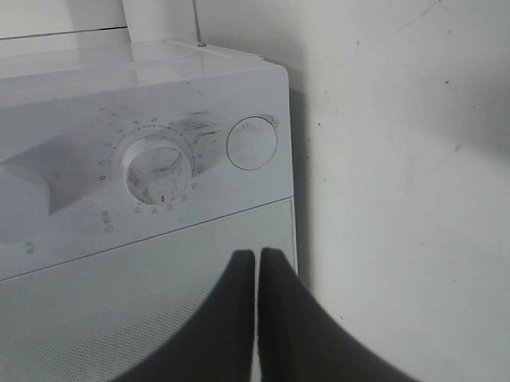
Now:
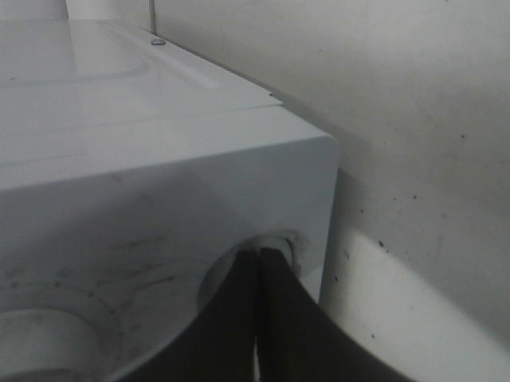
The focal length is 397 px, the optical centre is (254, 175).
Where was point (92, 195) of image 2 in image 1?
[179, 89]
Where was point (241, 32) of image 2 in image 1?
[249, 30]
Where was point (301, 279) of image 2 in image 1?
[279, 144]
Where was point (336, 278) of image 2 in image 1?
[306, 157]
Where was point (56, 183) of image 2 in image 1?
[167, 83]
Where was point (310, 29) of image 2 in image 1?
[279, 21]
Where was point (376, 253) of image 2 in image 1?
[318, 130]
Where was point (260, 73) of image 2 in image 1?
[260, 52]
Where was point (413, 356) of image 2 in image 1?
[338, 176]
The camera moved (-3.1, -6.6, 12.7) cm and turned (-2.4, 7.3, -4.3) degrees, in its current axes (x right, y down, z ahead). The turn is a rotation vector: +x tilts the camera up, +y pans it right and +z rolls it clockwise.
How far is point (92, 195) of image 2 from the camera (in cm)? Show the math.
In image 1: (179, 89)
Lens distortion: small
Corrected for the turn = (179, 89) rotated by (2.4, -7.3, 4.3) degrees = (132, 61)
Disparity in y = 61 - 195 = -134 px
Pixels from centre = 61 - 175 = -114 px
Depth = (focal length × move down - pixels from centre × move ahead) / disparity = (397 × (-6.6) - (-114) × 12.7) / (-134) = (-2620.2 - (-1447.8)) / (-134) = -1172.4 / (-134) = 8.7 cm
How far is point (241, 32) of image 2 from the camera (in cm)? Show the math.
In image 1: (249, 30)
Lens distortion: small
Corrected for the turn = (249, 30) rotated by (2.4, -7.3, 4.3) degrees = (209, 8)
Disparity in x = 209 - 241 = -32 px
Pixels from centre = 209 - 254 = -45 px
Depth = (focal length × move right - pixels from centre × move ahead) / disparity = (397 × (-3.1) - (-45) × 12.7) / (-32) = (-1230.7 - (-571.5)) / (-32) = -659.2 / (-32) = 20.6 cm
